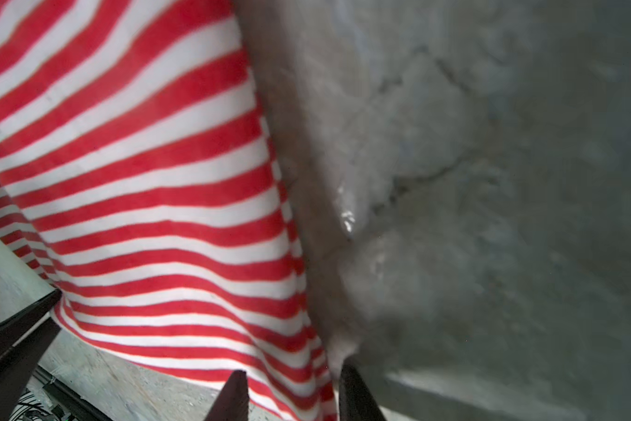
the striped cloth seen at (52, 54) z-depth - 7.5 cm
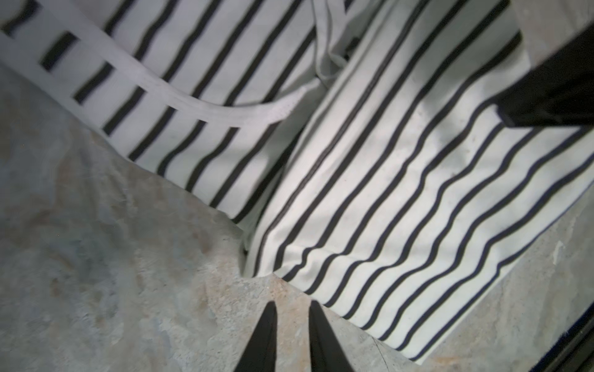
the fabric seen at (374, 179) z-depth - 15.1 cm
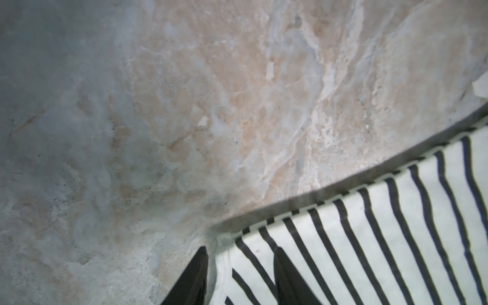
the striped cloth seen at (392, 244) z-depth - 13.1 cm
